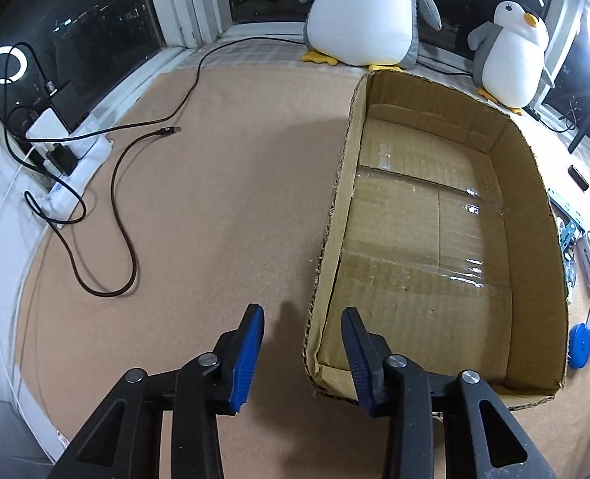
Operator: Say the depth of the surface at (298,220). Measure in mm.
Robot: The distance between the lens and the surface at (298,220) is 197 millimeters.
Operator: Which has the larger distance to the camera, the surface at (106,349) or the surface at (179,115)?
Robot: In terms of distance to the camera, between the surface at (106,349) and the surface at (179,115) the larger belongs to the surface at (179,115).
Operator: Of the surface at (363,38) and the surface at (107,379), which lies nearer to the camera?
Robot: In the comparison between the surface at (363,38) and the surface at (107,379), the closer to the camera is the surface at (107,379).
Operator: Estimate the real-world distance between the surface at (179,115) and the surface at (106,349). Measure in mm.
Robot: Between the surface at (179,115) and the surface at (106,349), the distance is 277 millimeters.
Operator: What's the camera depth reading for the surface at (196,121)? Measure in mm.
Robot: Measured from the camera, the surface at (196,121) is 264 millimeters away.
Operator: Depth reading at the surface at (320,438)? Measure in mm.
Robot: In camera coordinates, the surface at (320,438) has a depth of 126 millimeters.
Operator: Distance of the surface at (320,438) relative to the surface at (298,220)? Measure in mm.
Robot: The actual distance between the surface at (298,220) and the surface at (320,438) is close to 160 millimeters.
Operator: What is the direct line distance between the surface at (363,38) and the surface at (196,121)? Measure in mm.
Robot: The surface at (363,38) and the surface at (196,121) sit about 253 millimeters from each other.
